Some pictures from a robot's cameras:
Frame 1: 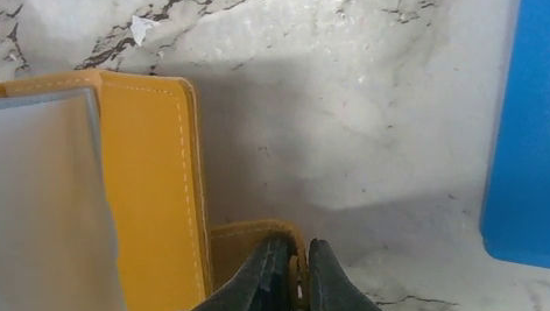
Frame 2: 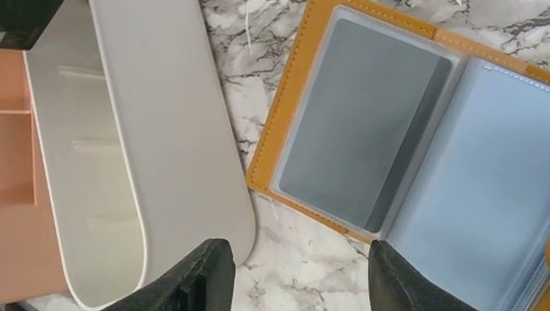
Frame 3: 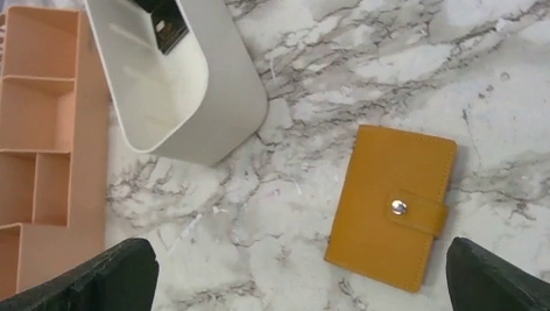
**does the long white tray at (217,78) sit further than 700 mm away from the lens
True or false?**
false

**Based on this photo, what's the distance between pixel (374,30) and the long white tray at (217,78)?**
approx. 127 mm

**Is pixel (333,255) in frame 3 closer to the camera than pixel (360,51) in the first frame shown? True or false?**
false

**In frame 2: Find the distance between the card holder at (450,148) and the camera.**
approx. 218 mm

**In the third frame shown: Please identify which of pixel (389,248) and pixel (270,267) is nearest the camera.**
pixel (389,248)

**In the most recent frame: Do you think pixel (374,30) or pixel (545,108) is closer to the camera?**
pixel (545,108)

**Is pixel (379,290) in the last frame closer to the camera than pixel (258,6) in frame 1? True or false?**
false

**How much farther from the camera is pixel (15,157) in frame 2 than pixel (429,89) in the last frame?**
102 mm

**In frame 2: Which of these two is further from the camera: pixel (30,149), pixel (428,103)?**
pixel (30,149)

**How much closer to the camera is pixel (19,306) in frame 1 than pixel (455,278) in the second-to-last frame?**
55 mm

